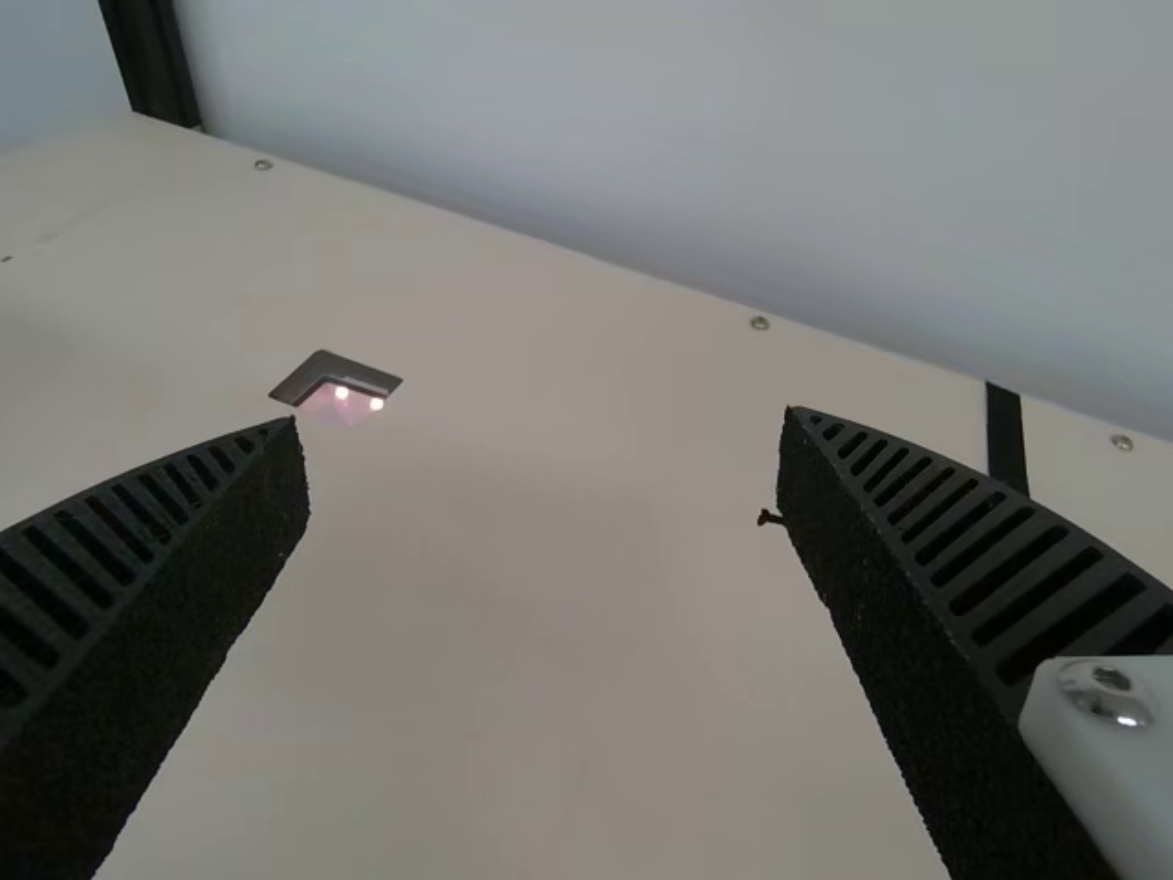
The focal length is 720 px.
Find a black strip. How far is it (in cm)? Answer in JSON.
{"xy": [143, 28], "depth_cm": 60.4}
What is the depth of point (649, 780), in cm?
29.8
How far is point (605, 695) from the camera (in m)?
0.322
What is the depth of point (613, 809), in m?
0.288
